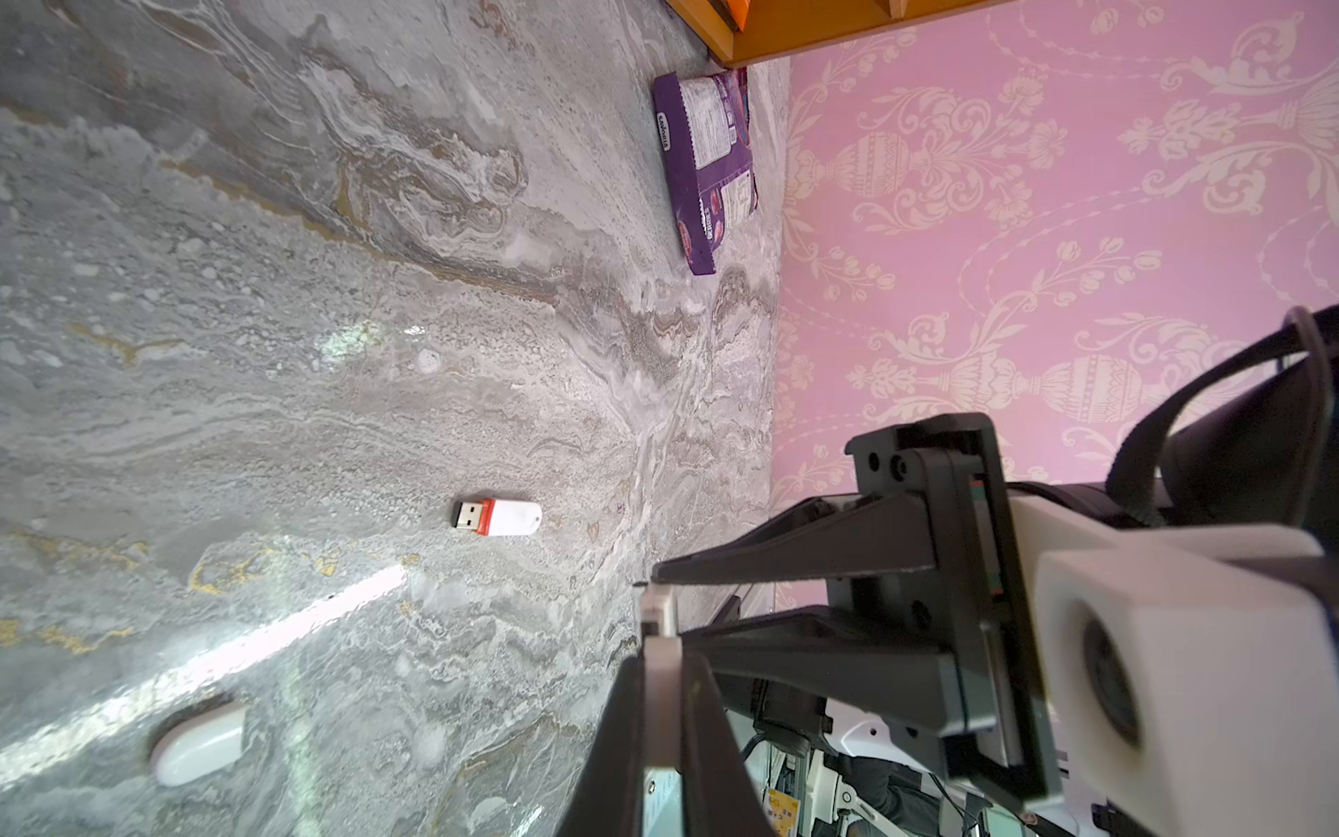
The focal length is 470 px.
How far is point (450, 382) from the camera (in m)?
0.22
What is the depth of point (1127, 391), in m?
0.58
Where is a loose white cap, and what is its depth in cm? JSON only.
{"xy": [194, 742], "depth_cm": 14.3}
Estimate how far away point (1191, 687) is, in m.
0.06
